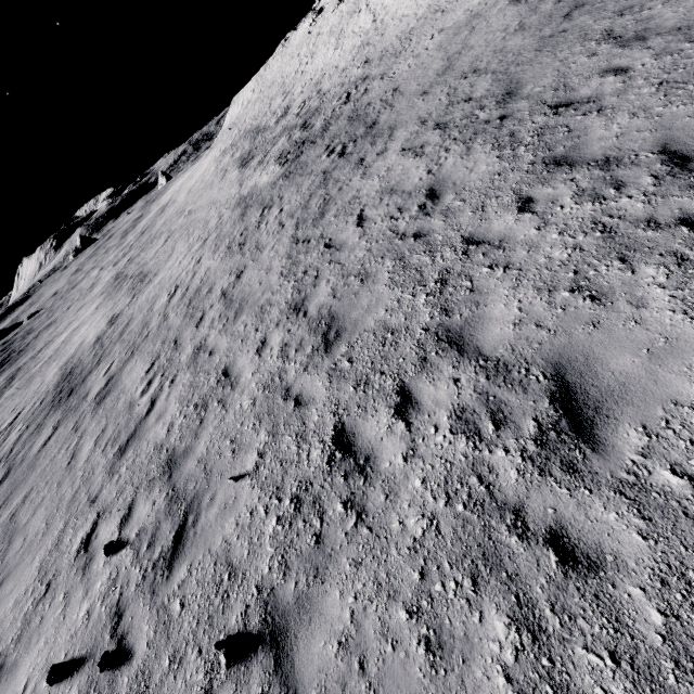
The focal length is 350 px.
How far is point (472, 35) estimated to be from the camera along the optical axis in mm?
14047

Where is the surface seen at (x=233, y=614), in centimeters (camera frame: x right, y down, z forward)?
(-137, 322, 418)

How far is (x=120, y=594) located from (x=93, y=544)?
1778mm

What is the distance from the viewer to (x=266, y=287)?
962cm

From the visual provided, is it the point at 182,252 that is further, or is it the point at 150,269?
the point at 150,269

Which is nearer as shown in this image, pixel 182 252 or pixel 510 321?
pixel 510 321

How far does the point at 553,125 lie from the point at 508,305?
4.84 metres

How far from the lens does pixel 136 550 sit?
19.2ft

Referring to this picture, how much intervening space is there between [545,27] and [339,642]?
1560 cm

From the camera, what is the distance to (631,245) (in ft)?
14.4

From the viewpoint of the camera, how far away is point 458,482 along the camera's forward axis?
376cm

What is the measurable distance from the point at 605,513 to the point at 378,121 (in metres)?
14.7

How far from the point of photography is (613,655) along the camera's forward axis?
2.47 m

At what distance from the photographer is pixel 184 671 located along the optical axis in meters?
4.07

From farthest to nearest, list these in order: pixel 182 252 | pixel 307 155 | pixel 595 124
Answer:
pixel 182 252, pixel 307 155, pixel 595 124

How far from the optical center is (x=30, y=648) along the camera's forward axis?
226 inches

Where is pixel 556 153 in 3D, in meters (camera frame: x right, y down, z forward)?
(3.86, -3.56, 6.38)

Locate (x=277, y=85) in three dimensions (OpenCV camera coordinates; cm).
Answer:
(-796, -2979, 3947)

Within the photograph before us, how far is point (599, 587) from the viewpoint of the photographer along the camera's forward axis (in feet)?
8.90

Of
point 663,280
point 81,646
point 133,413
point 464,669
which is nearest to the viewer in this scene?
point 464,669

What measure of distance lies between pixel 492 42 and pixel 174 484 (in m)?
16.6

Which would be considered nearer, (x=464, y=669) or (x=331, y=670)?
(x=464, y=669)

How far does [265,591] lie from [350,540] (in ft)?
4.10
